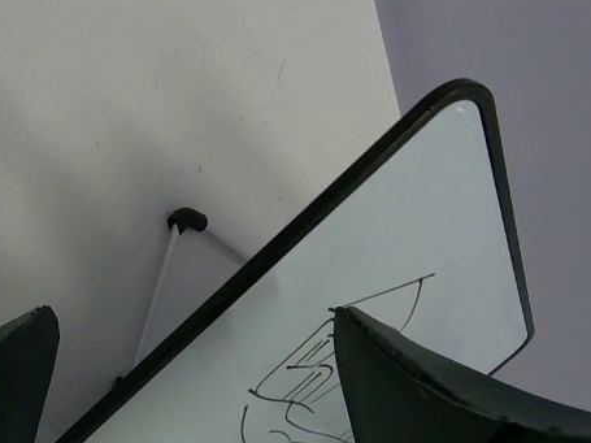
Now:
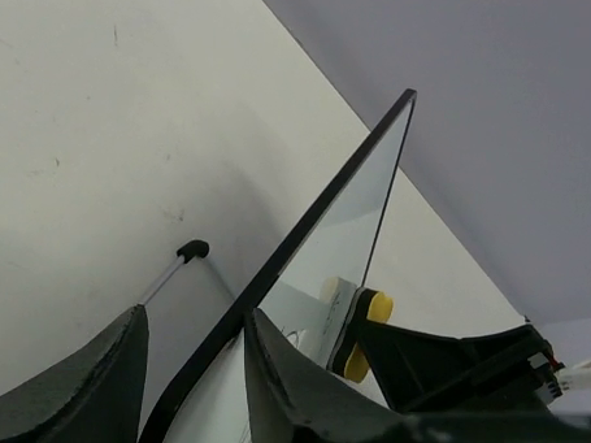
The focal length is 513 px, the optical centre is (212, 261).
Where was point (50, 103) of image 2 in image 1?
[214, 113]
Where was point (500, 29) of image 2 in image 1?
[586, 199]
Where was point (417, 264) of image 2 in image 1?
hidden
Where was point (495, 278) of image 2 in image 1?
hidden
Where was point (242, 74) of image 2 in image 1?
[357, 146]
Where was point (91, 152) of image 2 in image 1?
[228, 172]
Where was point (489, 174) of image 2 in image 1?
hidden
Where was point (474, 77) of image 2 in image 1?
[542, 229]
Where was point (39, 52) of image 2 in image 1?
[222, 62]
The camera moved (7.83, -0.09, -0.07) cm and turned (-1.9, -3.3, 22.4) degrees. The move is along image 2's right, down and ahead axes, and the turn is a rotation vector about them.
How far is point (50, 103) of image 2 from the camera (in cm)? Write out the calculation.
In image 1: (214, 113)
Lens distortion: small
Without the rotation = (214, 113) rotated by (1.9, 3.3, -22.4) degrees = (183, 100)
Disparity in x = 183 − 50 = 133 px
Pixels from centre = 183 − 212 = -29 px
Depth = (focal length × move right − pixels from centre × move ahead) ÷ disparity = (513 × 7.83 − (-29) × (-0.07)) ÷ 133 = (4016.79 − 2.03) ÷ 133 = 4014.76 ÷ 133 = 30.2 cm
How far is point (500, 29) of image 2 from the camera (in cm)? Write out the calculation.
In image 1: (586, 199)
Lens distortion: too large to triangulate
Depth ≈ 51.3 cm
